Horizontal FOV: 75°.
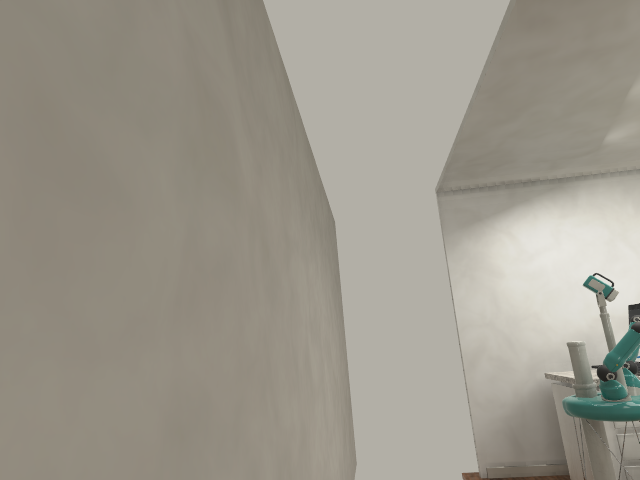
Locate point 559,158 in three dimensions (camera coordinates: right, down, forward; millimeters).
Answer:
(2305, -784, 4012)

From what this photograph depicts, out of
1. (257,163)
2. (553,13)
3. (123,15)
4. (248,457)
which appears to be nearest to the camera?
(123,15)

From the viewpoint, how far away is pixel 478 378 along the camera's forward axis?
416.8cm

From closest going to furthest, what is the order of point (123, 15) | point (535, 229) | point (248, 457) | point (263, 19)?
point (123, 15) < point (248, 457) < point (263, 19) < point (535, 229)

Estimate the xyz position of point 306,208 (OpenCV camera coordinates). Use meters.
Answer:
(-0.087, -0.204, 2.696)

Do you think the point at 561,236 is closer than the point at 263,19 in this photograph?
No

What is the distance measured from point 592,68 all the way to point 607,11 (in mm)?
536

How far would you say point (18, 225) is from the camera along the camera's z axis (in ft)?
1.381

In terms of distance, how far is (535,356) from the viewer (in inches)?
163.38

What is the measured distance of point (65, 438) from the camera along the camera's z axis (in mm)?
453

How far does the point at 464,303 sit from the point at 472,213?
0.990 m

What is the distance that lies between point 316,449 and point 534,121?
9.367 ft

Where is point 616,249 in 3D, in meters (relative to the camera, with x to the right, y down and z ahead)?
(3.053, 0.098, 4.292)

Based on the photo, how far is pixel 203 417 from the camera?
31.83 inches

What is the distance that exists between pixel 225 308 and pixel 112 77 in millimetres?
559

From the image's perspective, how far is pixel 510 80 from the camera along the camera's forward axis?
2.703 meters

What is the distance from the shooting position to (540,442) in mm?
3968

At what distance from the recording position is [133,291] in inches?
24.17

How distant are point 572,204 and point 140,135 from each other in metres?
4.820

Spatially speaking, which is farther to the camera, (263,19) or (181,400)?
(263,19)

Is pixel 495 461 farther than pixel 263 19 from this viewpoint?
Yes

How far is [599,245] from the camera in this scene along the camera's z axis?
14.181ft

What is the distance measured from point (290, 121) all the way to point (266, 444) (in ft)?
5.697
